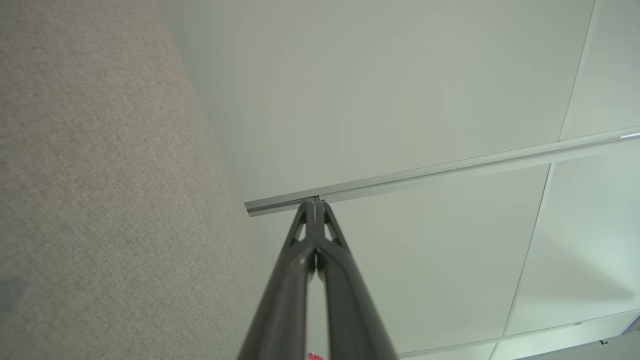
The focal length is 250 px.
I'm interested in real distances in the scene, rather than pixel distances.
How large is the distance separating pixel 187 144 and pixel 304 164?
423mm

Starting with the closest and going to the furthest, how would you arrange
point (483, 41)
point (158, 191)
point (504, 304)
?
1. point (158, 191)
2. point (483, 41)
3. point (504, 304)

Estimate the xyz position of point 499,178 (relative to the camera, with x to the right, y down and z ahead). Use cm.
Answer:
(50.9, 0.9, 68.5)

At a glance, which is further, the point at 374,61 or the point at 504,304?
the point at 504,304

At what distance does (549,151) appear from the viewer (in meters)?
0.644

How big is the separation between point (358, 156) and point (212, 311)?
0.510 m

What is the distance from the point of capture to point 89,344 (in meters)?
0.137

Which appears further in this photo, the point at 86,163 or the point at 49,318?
the point at 86,163

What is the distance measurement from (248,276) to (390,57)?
1.786 ft

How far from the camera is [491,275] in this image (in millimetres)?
873

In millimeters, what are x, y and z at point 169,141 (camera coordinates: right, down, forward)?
(-153, -35, 249)

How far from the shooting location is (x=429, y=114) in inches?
24.31

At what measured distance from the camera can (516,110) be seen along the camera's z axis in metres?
0.616

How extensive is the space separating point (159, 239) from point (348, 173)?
0.544 meters

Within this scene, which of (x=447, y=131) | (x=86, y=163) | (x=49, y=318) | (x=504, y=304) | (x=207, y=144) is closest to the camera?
(x=49, y=318)

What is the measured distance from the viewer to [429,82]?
585 mm

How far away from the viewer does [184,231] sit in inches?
9.60

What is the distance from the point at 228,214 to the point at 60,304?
0.234m

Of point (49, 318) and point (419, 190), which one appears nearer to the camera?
point (49, 318)

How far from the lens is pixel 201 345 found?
0.768 ft

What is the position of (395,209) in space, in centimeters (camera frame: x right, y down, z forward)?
(23.2, 10.4, 74.9)

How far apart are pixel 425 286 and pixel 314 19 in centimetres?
92.7

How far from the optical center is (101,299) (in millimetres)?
149
